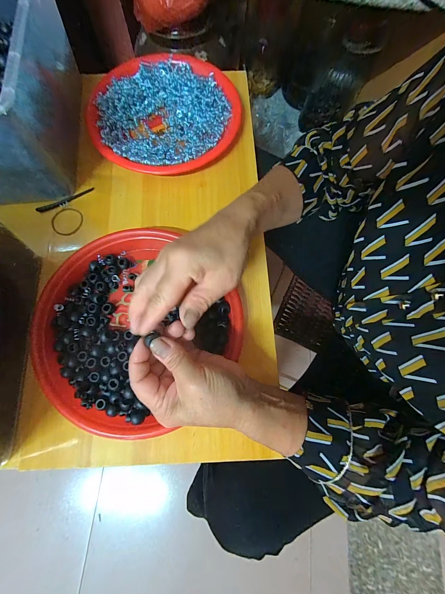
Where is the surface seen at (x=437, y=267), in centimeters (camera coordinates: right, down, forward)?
(17.4, -2.3, 20.2)

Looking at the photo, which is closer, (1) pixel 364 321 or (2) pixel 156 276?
(2) pixel 156 276

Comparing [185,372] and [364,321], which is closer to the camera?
[185,372]

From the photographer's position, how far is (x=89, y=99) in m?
0.352

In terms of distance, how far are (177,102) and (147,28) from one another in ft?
1.786

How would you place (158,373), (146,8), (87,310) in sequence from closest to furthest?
(158,373), (87,310), (146,8)

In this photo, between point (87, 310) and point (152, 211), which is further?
point (152, 211)

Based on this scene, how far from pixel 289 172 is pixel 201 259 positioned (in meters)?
0.179

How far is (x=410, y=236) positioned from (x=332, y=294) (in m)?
0.290

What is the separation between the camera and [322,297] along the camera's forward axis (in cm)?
50.8

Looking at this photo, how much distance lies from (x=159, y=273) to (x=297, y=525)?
1.065 feet

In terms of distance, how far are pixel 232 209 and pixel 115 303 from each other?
0.620 feet

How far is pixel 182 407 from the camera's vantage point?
0.648 ft

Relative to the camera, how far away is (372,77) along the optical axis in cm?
74.1

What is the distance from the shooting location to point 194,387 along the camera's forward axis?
193mm

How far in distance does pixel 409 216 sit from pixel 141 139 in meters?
0.365

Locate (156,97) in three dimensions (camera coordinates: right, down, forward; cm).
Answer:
(-10.6, -31.3, 37.7)

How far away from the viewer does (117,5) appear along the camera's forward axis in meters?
0.728

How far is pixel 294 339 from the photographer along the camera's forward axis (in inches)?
18.95

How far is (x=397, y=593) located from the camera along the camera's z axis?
640mm

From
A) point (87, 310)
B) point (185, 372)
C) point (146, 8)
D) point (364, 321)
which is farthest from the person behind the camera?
point (146, 8)

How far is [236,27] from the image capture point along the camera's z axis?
2.721 feet

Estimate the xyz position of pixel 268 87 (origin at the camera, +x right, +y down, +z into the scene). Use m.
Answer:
(0.185, -0.859, 1.002)
